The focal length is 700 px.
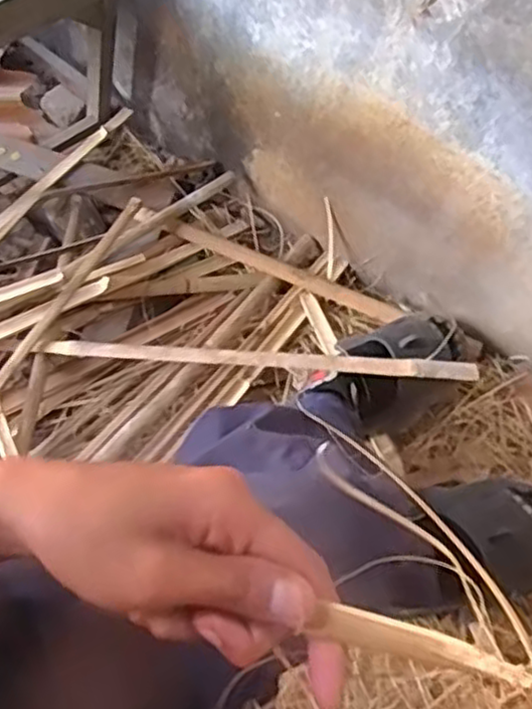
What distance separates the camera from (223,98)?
1.078 m

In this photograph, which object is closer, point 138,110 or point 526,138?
point 526,138

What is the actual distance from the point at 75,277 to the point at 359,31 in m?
0.529

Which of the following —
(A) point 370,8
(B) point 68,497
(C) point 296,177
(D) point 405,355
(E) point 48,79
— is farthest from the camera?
(E) point 48,79

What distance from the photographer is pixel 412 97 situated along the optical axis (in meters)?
0.875

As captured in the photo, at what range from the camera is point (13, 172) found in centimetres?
113.0

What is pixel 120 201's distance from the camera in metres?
1.171

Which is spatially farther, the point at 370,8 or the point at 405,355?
the point at 405,355

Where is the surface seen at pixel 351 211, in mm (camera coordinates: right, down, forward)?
(131, -229, 1102)

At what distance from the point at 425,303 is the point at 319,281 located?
0.167 metres

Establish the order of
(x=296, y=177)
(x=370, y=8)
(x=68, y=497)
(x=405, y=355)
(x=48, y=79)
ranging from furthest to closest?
(x=48, y=79) > (x=296, y=177) > (x=405, y=355) > (x=370, y=8) > (x=68, y=497)

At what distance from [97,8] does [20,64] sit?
383mm

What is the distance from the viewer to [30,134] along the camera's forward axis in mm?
1213

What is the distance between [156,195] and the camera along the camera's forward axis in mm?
1159

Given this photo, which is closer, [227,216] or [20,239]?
[20,239]

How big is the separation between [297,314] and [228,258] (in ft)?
0.472

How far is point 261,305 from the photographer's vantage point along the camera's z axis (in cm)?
112.9

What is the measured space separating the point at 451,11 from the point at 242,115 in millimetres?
402

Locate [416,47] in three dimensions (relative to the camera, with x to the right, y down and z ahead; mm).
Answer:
(179, -369, 818)

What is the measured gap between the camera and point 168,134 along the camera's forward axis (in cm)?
124.5

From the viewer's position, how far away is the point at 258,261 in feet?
3.795

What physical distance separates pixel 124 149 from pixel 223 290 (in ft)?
1.143

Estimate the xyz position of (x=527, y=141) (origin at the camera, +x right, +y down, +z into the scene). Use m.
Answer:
(0.300, -0.253, 0.833)
